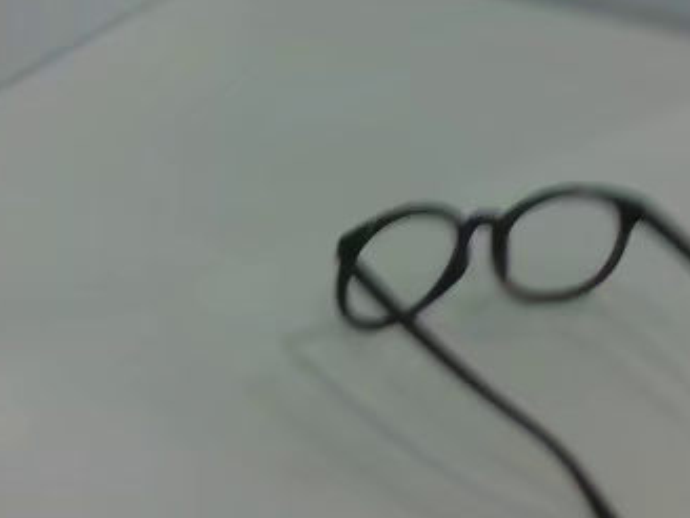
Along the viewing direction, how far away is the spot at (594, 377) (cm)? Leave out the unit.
51.3
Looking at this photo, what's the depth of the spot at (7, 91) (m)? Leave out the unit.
0.667
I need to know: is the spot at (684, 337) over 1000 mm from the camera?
nope
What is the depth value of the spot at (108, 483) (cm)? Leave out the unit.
42.1
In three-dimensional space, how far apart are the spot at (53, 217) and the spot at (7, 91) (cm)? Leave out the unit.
13.3
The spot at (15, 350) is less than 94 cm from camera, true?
yep
